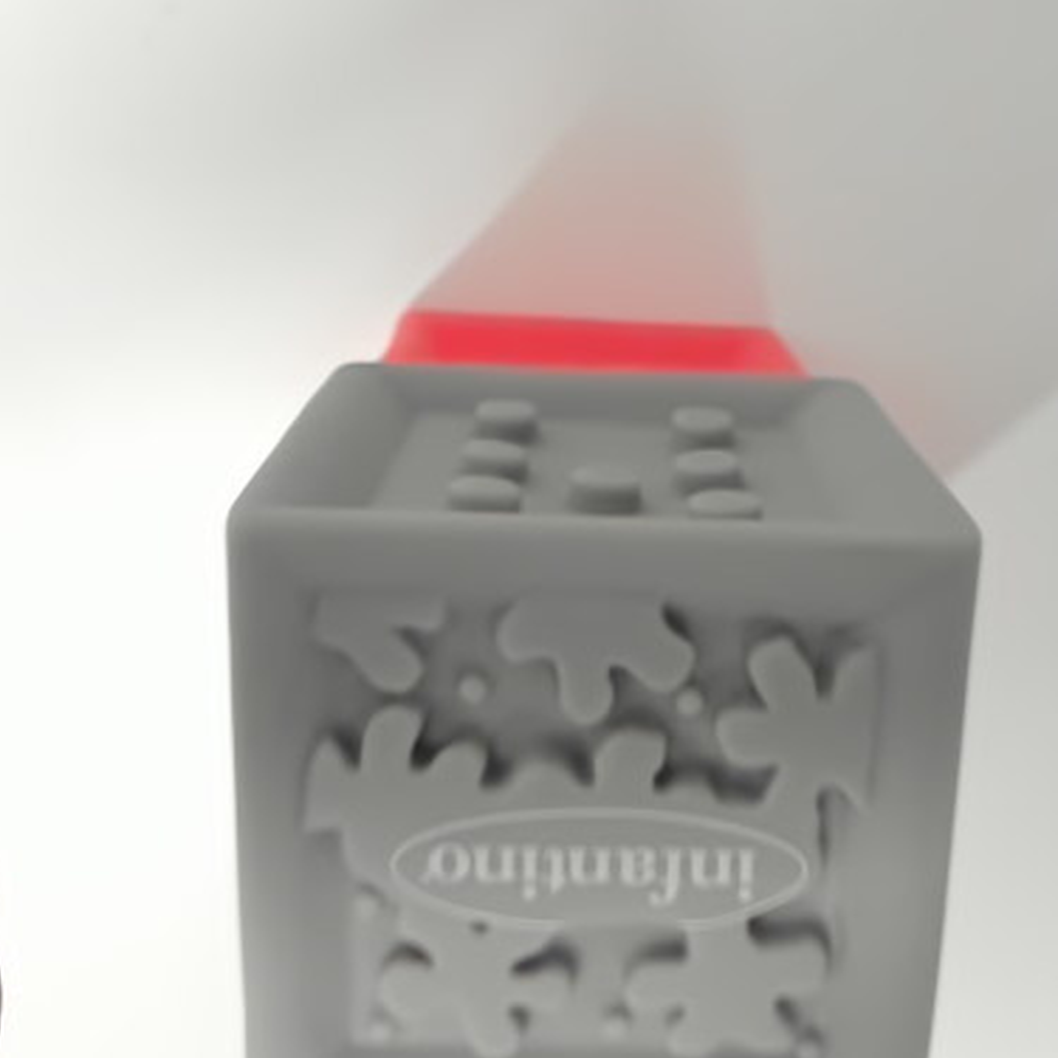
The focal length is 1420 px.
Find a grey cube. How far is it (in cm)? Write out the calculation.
Position in the image: (599, 650)
Edges: (239, 746), (955, 769)
Apparent size = √((955 − 239)² + (769 − 746)²) = 716 px
Real size ≈ 5.5 cm
Depth = focal length × real size ÷ apparent size = 1420 × 5.5 ÷ 716 = 10.9 cm
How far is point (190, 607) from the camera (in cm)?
21.8
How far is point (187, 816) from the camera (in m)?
0.228
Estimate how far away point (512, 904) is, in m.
0.112
